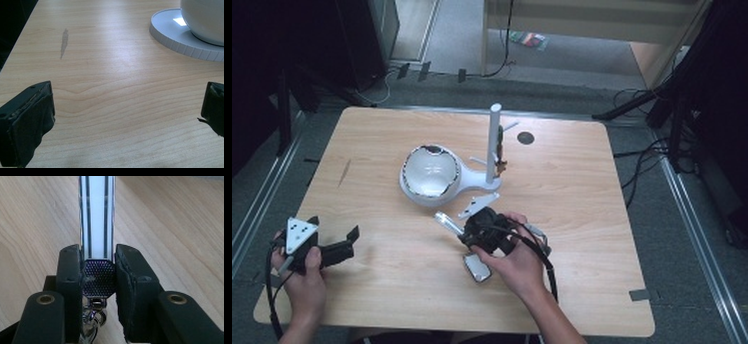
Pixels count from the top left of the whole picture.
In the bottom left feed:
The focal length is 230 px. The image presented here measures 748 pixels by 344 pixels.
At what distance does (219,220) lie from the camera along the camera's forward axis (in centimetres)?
18.1

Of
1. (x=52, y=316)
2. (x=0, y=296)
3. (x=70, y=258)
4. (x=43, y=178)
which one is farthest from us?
(x=43, y=178)

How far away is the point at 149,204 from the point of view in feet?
0.586

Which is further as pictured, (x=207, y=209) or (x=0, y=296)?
(x=207, y=209)

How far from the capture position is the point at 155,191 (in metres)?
0.183

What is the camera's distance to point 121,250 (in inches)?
3.85

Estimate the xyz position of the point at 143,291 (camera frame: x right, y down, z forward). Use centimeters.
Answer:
(1.0, 1.0, 7.8)

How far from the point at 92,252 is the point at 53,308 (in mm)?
35

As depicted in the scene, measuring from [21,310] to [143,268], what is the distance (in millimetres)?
99

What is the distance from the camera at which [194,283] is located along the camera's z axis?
165mm

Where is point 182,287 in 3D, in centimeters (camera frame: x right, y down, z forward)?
(4.7, 1.8, 16.3)

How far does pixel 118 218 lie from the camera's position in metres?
0.173

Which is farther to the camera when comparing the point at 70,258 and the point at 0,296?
the point at 0,296

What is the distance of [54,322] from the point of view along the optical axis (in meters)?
0.060

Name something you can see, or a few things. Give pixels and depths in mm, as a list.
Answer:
- shiny metal strap [96,195]: 88 mm

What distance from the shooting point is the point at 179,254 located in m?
0.170

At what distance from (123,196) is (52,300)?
12.9 cm

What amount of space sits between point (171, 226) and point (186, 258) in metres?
0.026
